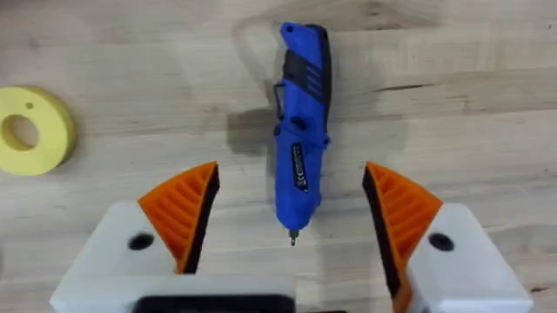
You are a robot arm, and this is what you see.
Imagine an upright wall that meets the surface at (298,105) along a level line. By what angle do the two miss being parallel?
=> 73°.
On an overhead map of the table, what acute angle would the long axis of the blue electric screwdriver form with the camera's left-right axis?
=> 89°.
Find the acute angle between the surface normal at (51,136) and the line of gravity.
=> 1°.
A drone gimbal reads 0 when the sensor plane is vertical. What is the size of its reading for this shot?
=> 73°.
